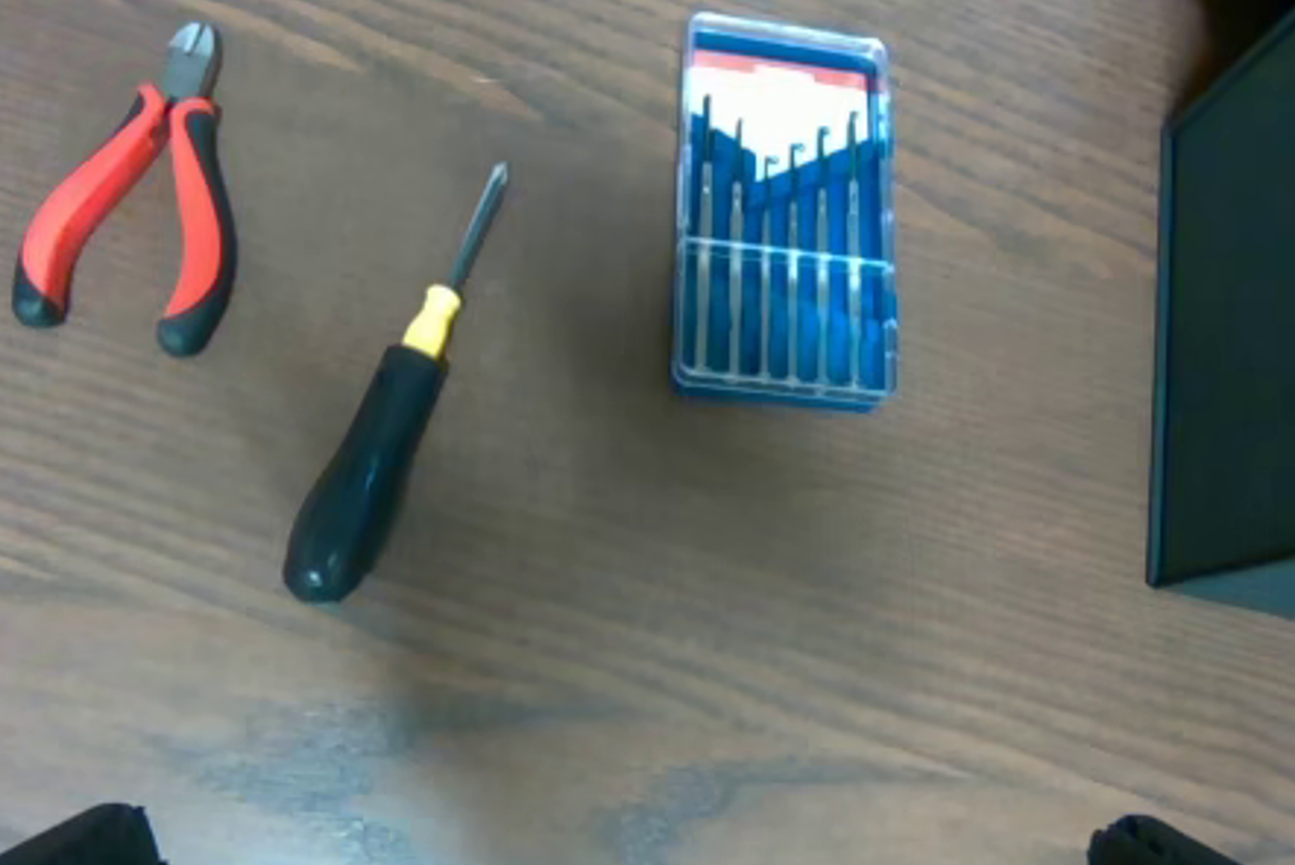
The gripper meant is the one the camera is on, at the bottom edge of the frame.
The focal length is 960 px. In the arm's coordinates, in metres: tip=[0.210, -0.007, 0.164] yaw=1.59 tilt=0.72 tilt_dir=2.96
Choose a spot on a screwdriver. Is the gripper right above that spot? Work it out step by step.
Screwdriver: pixel (344, 520)
Going straight down, the gripper lands at: (518, 803)
Offset right in the picture ≈ -0.051 m
Offset up in the picture ≈ 0.075 m
Picture right, in the arm's axes = (cos(yaw), sin(yaw)) = (cos(1.59), sin(1.59)) = (-0.019, 1.000)
Picture up, in the arm's axes = (-sin(yaw), cos(yaw)) = (-1.000, -0.019)
Move = offset right × picture right + offset up × picture up = -0.051 × (-0.019, 1.000) + 0.075 × (-1.000, -0.019) = (-0.074, -0.052) m
New position = tip + move = (0.210, -0.007) + (-0.074, -0.052) = (0.136, -0.059) m
Distance to move = √((-0.074)² + (-0.052)²) = 0.090 m
Lined up (within 0.02 m)? 0.090 ≥ 0.02, so no
